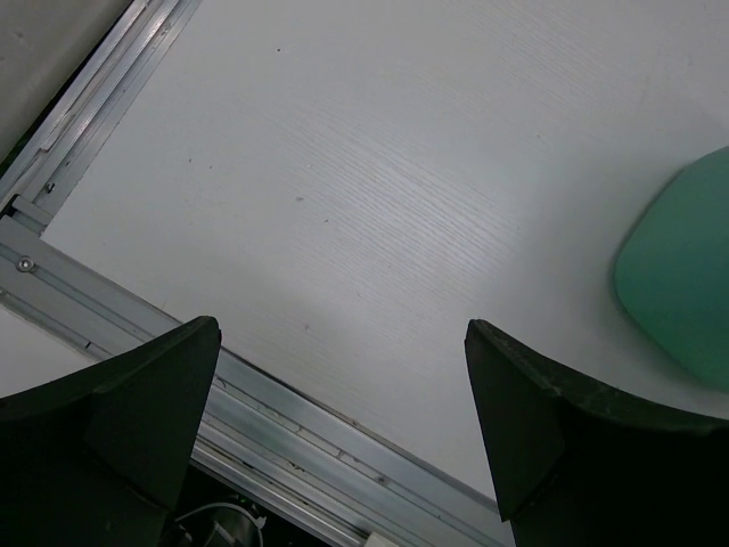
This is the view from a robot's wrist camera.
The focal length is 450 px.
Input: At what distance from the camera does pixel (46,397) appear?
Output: 8.0 cm from the camera.
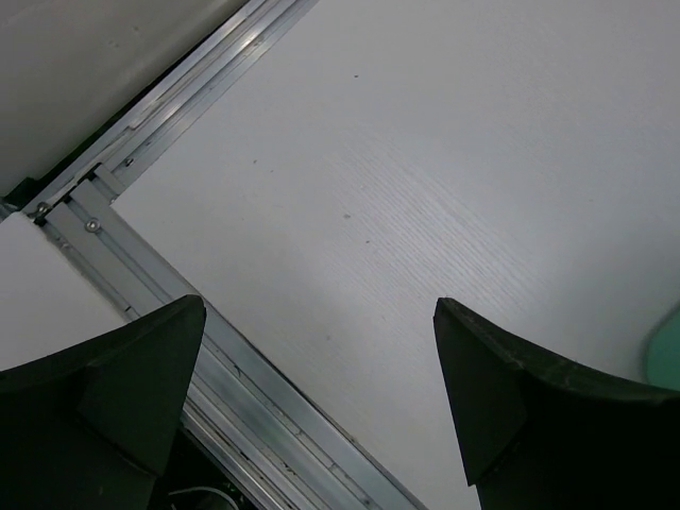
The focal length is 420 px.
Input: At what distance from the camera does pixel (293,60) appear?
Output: 37.3 cm from the camera.
